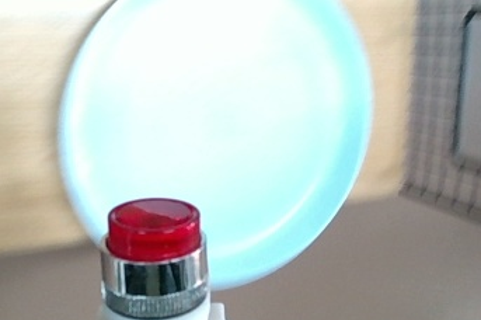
Question: I'd like to know the width of the red button at <152, 229>.
Answer: 2.3 cm

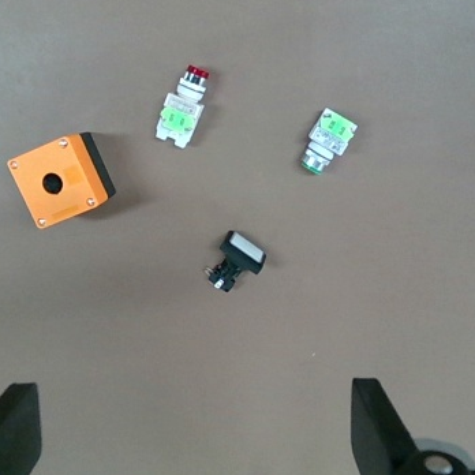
Question: I'd like to know the width of the orange box at <62, 179>.
Answer: 8.6 cm

